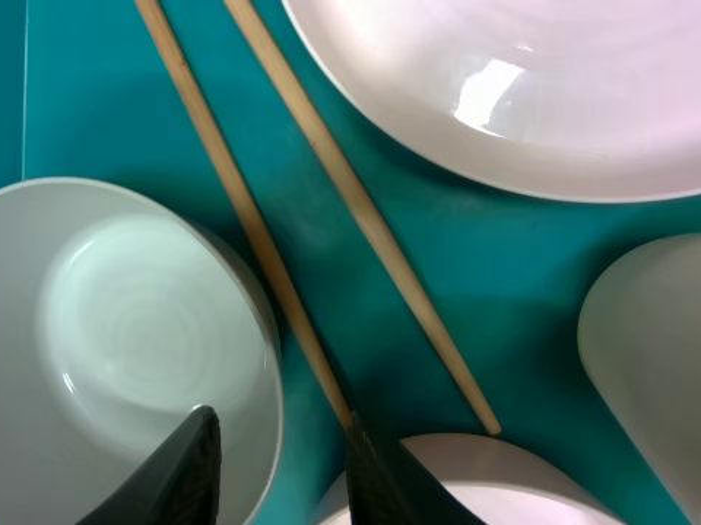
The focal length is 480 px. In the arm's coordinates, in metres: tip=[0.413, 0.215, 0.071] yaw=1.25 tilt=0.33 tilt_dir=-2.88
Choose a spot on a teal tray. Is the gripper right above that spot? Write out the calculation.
Teal tray: at (72, 111)
Where the gripper would land: (319, 329)
Gap right in the picture ≈ -0.093 m
Gap up in the picture ≈ 0.076 m
Picture right, in the arm's axes = (cos(yaw), sin(yaw)) = (cos(1.25), sin(1.25)) = (0.315, 0.949)
Picture up, in the arm's axes = (-sin(yaw), cos(yaw)) = (-0.949, 0.315)
Move = gap right * picture right + gap up * picture up = -0.093 * (0.315, 0.949) + 0.076 * (-0.949, 0.315) = (-0.101, -0.064) m
Target = tip + move = (0.413, 0.215) + (-0.101, -0.064) = (0.312, 0.151) m
Distance to move = sqrt((-0.101)^2 + (-0.064)^2) = 0.120 m
Lined up (within 0.02 m)? 0.120 >= 0.02, so no
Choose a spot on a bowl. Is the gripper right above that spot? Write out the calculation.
Bowl: at (91, 327)
Where the gripper would land: (319, 329)
Gap right in the picture ≈ -0.087 m
Gap up in the picture ≈ -0.005 m
Picture right, in the arm's axes = (cos(yaw), sin(yaw)) = (cos(1.25), sin(1.25)) = (0.315, 0.949)
Picture up, in the arm's axes = (-sin(yaw), cos(yaw)) = (-0.949, 0.315)
Move = gap right * picture right + gap up * picture up = -0.087 * (0.315, 0.949) + (-0.005) * (-0.949, 0.315) = (-0.023, -0.084) m
Target = tip + move = (0.413, 0.215) + (-0.023, -0.084) = (0.390, 0.131) m
Distance to move = sqrt((-0.023)^2 + (-0.084)^2) = 0.087 m
Lined up (within 0.02 m)? 0.087 >= 0.02, so no
